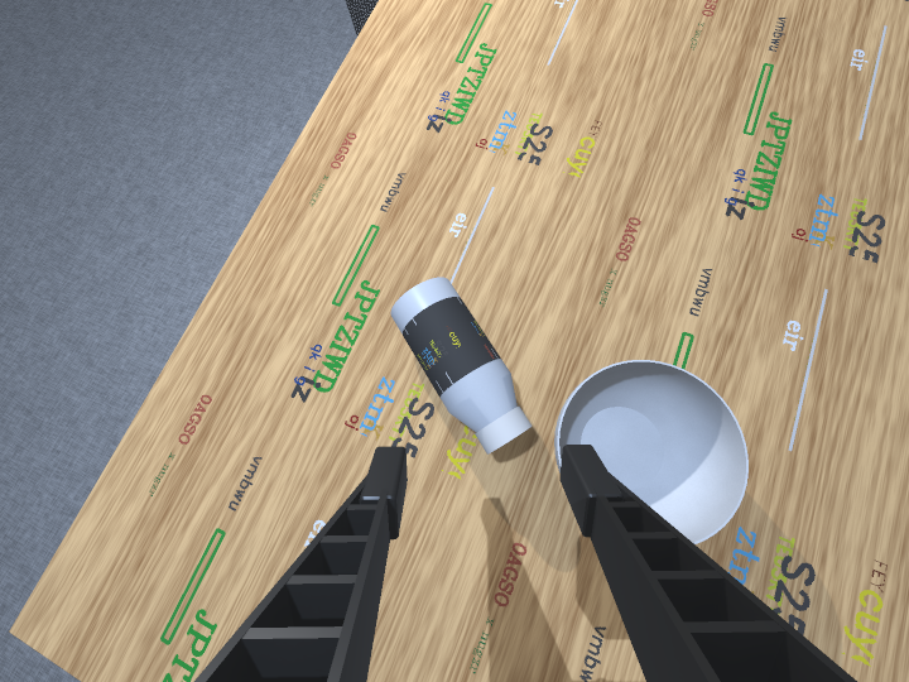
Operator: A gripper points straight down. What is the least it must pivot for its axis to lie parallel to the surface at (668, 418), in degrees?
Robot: 46
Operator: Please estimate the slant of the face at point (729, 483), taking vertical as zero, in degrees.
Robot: 6
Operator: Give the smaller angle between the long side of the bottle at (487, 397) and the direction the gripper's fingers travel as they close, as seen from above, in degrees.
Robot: 59
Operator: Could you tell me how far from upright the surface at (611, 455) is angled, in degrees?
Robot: 90
